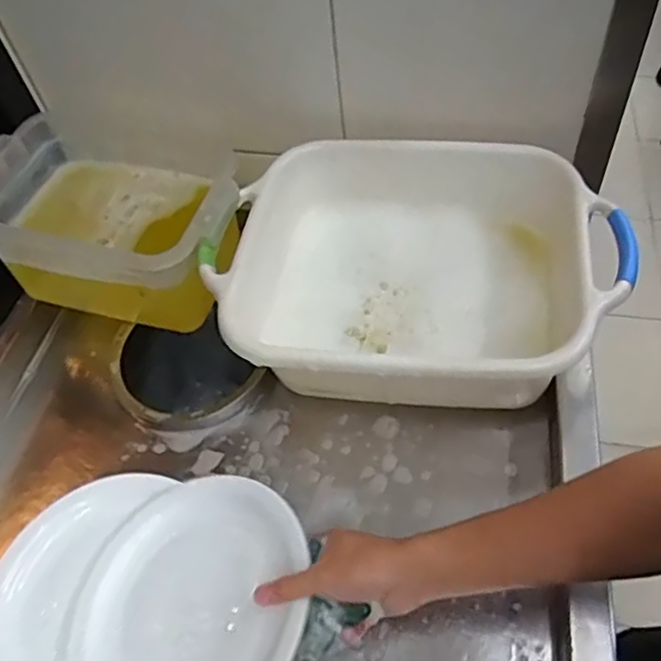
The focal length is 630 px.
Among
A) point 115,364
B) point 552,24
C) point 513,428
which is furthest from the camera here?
point 115,364

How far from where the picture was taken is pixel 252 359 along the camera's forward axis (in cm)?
61.7

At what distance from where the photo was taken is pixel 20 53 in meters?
0.781

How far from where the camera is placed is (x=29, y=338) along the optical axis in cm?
81.0

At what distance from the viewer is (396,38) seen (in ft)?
2.210

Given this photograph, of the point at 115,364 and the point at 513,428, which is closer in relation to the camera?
the point at 513,428

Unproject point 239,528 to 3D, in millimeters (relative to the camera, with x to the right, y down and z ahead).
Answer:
(-82, 182, 627)

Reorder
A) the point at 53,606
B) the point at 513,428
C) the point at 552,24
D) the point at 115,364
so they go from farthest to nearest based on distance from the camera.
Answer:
the point at 115,364 → the point at 513,428 → the point at 53,606 → the point at 552,24

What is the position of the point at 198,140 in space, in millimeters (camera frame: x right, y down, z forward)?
(-180, -267, 873)

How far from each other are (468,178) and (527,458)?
1.100 feet

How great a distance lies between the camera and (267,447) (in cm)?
72.6

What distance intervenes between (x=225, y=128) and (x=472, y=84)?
35.0cm

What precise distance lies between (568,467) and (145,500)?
0.433 metres

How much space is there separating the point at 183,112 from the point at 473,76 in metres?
0.395

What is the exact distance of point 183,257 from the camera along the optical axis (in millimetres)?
680

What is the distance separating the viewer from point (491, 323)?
2.303 feet

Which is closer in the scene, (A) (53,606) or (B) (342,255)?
(A) (53,606)

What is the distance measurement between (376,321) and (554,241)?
23.3cm

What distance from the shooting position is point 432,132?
30.57 inches

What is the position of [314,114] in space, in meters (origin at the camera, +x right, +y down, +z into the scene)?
(-0.021, -0.300, 0.844)

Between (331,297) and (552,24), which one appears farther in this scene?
(331,297)

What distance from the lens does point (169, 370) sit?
3.458 feet

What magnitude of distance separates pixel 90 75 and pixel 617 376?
1.465 m
